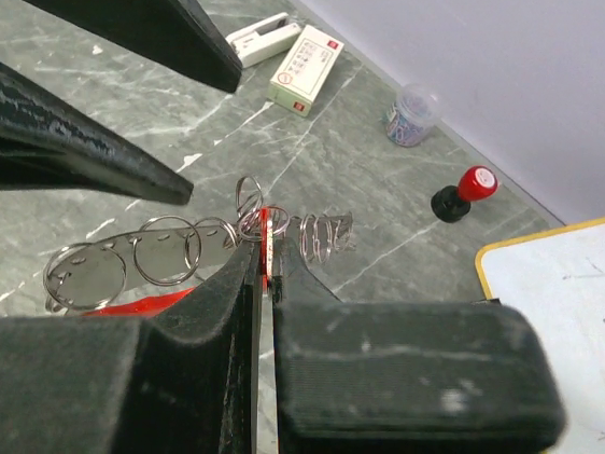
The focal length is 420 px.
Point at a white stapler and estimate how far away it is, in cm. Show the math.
Location: (269, 38)
Edge pixels: (259, 23), (273, 55)
Apparent size = sqrt((273 - 259)**2 + (55 - 23)**2) = 35 px
Real size ~ 4.3 cm
Depth = focal length * real size / apparent size = 420 * 4.3 / 35 = 51.6 cm
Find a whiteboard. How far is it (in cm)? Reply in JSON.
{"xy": [561, 276], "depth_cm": 42.1}
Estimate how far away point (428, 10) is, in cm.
52.0
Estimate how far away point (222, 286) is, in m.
0.10
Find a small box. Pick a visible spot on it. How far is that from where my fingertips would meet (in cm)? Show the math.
Where the fingertips would meet: at (279, 240), depth ~ 14.9 cm
Small box: at (297, 81), depth ~ 49.5 cm
Forward = object depth - fingertip depth = 49.5 - 14.9 = 34.6 cm
Right of the fingertips ~ 1.4 cm
Down from the fingertips ~ -14.6 cm
Total distance = sqrt(forward**2 + right**2 + down**2) = sqrt(34.6**2 + 1.4**2 + (-14.6)**2) = 37.6 cm
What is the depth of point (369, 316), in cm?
3.4
